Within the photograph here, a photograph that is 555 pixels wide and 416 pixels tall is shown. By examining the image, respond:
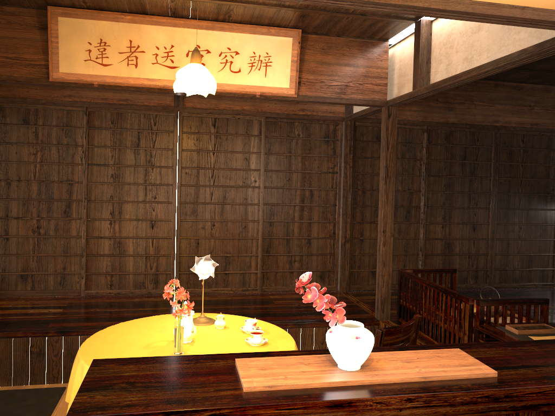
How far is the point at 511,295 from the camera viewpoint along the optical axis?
5.70 metres

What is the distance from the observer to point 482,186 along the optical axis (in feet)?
19.7

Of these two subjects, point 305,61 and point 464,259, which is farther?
point 464,259

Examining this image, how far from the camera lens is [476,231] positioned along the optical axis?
5.99 m

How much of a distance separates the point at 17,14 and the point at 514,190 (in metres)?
5.72

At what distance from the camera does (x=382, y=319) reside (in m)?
4.50

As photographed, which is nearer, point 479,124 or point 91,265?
point 91,265

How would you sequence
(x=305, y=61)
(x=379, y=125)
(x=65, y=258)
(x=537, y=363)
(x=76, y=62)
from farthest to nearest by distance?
(x=379, y=125) → (x=65, y=258) → (x=305, y=61) → (x=76, y=62) → (x=537, y=363)

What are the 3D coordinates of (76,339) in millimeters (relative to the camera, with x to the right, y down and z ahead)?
(-1658, 1200, 3968)

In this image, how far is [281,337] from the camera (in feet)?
10.3

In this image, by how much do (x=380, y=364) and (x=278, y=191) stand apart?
12.1ft

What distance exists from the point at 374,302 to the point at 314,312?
0.84 m

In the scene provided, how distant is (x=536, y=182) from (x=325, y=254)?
292cm

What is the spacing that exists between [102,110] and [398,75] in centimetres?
303

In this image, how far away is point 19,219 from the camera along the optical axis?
4986 millimetres

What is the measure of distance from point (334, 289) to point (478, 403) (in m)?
3.94

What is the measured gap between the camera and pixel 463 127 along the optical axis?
5.88 m

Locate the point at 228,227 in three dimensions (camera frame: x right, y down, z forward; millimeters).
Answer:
(-543, 371, 5378)

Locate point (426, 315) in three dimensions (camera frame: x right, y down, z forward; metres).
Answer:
(1.21, 0.98, 3.89)

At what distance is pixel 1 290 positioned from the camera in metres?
4.97

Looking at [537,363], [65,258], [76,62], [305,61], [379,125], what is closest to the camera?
[537,363]

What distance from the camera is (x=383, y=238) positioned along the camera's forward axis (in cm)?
448

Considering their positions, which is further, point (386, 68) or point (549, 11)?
point (386, 68)
